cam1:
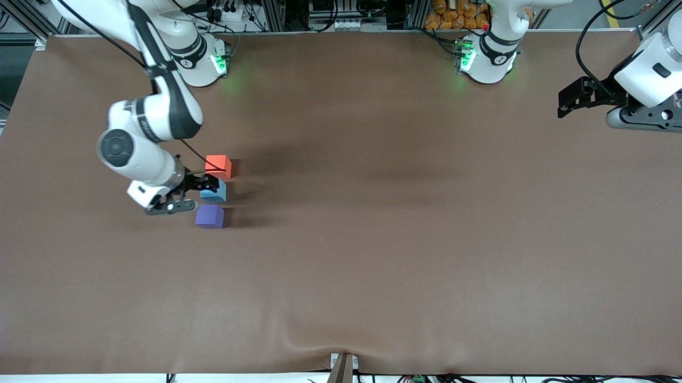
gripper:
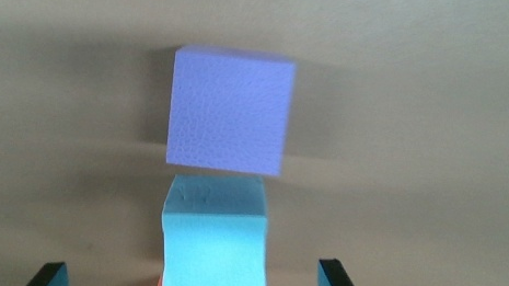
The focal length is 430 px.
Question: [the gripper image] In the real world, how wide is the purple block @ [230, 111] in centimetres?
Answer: 6.1cm

